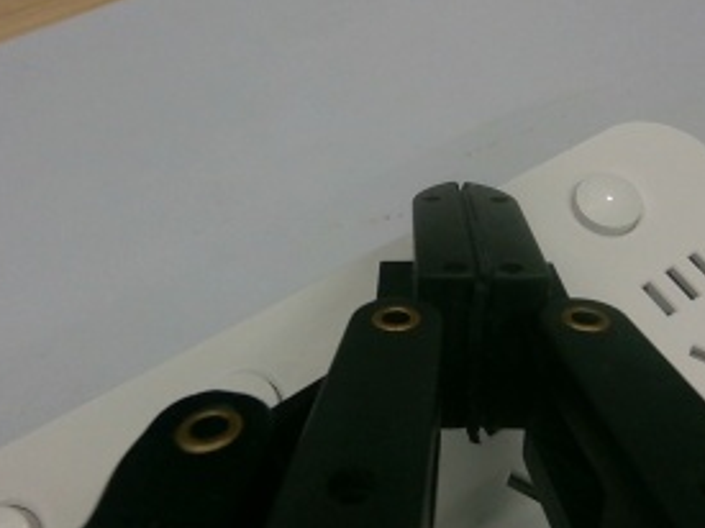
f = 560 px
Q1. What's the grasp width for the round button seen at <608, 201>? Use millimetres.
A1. 15 millimetres

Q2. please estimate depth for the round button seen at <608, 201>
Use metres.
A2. 0.121 metres

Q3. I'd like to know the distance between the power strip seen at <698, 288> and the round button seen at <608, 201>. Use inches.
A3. 1.0 inches

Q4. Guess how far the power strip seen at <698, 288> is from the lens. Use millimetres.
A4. 112 millimetres

